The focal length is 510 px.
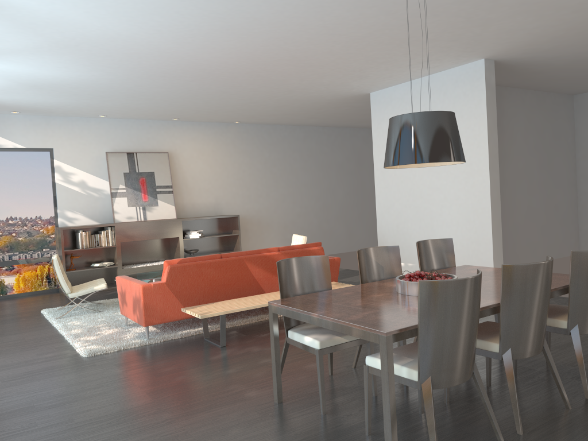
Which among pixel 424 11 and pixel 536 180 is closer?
pixel 424 11

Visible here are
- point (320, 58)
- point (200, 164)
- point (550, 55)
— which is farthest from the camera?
point (200, 164)

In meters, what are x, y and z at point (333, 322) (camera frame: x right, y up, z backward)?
(0.23, -0.62, -2.95)

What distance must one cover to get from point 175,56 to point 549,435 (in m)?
5.17

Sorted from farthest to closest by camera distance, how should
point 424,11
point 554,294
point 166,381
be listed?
1. point 424,11
2. point 166,381
3. point 554,294

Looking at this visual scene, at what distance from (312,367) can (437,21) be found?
364 cm

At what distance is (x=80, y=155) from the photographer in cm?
938

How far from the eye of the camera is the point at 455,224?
24.2 feet

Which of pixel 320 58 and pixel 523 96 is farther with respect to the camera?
pixel 523 96

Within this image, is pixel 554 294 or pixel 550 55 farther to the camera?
pixel 550 55

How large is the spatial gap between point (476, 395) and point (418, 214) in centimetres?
468

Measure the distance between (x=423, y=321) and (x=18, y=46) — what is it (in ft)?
16.2

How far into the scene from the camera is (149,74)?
6661mm

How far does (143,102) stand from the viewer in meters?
8.38

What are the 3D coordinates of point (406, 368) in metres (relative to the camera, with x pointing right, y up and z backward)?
(0.60, -0.82, -2.73)

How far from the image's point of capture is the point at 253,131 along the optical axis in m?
11.4

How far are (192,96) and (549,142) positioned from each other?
6596 mm

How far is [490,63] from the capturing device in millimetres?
6881

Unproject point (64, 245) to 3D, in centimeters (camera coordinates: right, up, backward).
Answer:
(-409, -52, -908)

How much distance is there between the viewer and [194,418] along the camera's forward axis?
3374 millimetres

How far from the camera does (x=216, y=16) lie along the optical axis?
4729 mm

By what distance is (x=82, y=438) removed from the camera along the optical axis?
317 cm

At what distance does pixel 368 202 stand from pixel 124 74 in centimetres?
801
